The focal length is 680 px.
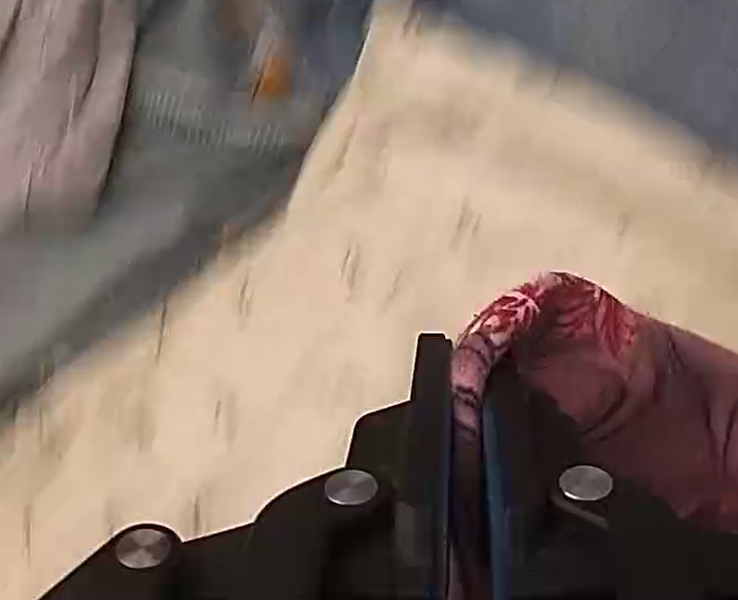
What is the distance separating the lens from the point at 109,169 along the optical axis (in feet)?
1.011

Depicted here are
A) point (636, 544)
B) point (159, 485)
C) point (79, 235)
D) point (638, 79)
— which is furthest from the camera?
point (79, 235)

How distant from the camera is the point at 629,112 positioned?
0.196m

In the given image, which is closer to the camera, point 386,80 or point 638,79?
point 638,79

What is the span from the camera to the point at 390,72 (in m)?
0.284

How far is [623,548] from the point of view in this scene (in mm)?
66

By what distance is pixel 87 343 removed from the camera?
29.9cm

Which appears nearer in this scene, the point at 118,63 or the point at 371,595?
the point at 371,595

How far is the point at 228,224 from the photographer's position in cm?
31.0

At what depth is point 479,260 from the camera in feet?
0.819

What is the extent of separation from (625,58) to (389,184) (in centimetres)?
12.2

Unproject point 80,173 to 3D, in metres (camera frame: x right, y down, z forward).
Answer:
(-0.141, -0.055, 0.302)

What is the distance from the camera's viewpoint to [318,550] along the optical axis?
7.1cm

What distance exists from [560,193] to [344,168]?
0.348ft

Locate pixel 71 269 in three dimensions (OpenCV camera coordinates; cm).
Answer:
(-14.2, -1.0, 30.2)

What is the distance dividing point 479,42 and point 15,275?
0.241 metres

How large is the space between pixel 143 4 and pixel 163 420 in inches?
8.30

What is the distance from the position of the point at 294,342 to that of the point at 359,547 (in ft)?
0.638

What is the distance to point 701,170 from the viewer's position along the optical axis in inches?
7.37

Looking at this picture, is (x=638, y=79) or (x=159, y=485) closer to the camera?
(x=638, y=79)

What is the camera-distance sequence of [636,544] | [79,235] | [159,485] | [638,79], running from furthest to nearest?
[79,235], [159,485], [638,79], [636,544]

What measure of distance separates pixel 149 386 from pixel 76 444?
0.160 feet

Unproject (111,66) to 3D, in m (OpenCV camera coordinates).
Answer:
(-0.133, -0.111, 0.308)
